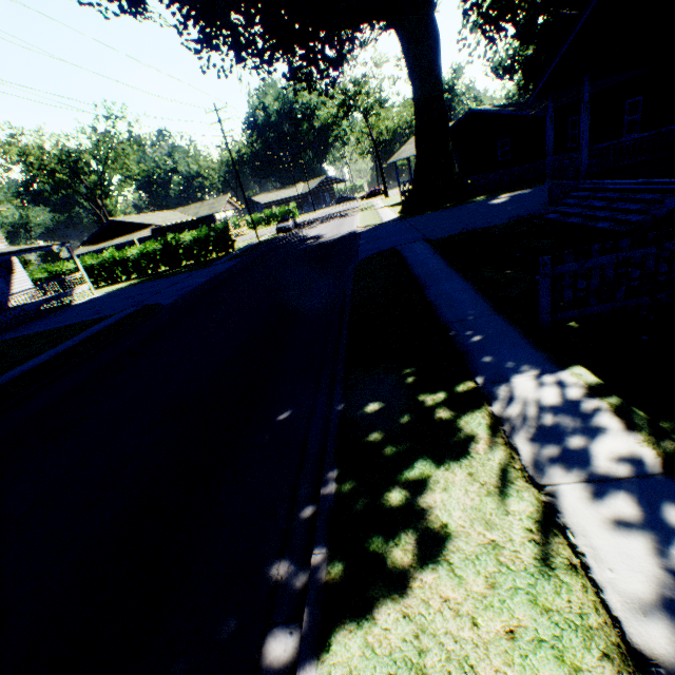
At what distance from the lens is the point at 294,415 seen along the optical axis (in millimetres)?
5332

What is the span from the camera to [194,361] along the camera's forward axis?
8.53 m

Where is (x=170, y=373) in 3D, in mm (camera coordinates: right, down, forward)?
(-4036, 879, 8148)

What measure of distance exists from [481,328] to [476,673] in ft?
16.5

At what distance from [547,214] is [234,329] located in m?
13.4

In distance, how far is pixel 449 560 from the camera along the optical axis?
2727 mm

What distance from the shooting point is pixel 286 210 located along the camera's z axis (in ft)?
213

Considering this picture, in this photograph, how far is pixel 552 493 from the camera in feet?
9.97

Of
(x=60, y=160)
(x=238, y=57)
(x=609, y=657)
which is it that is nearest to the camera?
(x=609, y=657)

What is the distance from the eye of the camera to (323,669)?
230 cm

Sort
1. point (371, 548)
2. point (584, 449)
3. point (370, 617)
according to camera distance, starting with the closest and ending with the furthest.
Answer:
point (370, 617)
point (371, 548)
point (584, 449)

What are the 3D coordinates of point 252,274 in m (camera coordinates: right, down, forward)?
(-4.61, -3.41, 18.33)

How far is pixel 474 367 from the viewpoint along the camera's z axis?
5.13m

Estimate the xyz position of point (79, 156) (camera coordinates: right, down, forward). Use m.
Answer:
(-51.96, -36.44, 68.00)

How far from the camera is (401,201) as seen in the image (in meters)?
40.3

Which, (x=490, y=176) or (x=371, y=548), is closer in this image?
(x=371, y=548)

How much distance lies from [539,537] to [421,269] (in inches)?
355

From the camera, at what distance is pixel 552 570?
250 cm

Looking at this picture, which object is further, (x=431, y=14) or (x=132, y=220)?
(x=132, y=220)

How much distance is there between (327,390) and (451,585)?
3501mm

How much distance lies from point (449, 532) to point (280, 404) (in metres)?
3.44

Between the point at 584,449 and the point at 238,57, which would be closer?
the point at 584,449

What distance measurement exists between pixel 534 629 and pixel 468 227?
52.8ft
